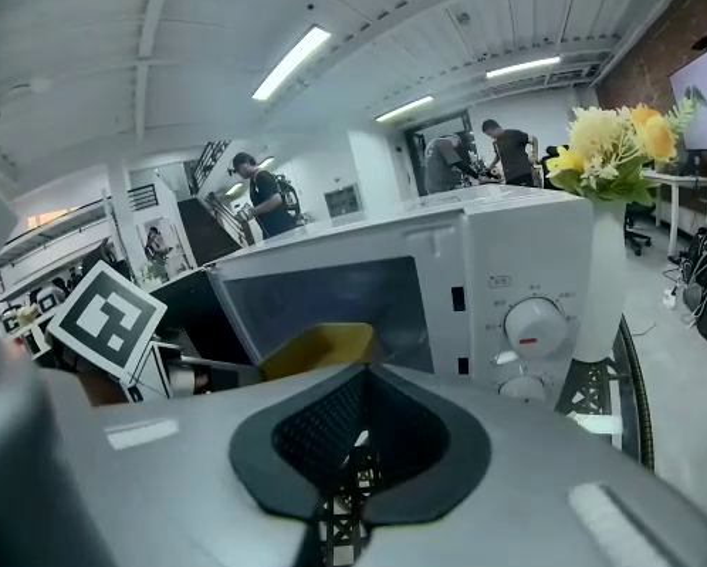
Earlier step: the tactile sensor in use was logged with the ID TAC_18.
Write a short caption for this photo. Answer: A gripper faces a white microwave in a busy workshop with people in the background.
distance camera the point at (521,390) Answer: Its depth is about 0.13 m.
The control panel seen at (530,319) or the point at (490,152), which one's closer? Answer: The control panel seen at (530,319).
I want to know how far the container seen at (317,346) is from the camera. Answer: 0.30 m.
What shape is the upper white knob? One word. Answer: Round
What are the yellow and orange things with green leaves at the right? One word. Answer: Flowers
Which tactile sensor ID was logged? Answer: The logged tactile sensor ID was TAC_18.
